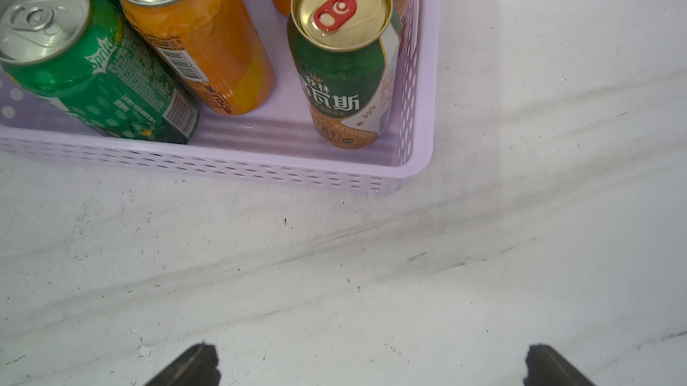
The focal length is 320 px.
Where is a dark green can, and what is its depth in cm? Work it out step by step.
Location: (63, 42)
Endpoints: (65, 111), (123, 17)
Span in pixels = √((123 - 65)² + (111 - 17)²) = 110 px
Real span ≈ 6.1 cm
Distance from the camera = focal length × real span / span in pixels = 320 × 6.1 / 110 = 17.7 cm
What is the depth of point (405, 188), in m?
0.264
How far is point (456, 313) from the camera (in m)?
0.239
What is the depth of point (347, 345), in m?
0.232
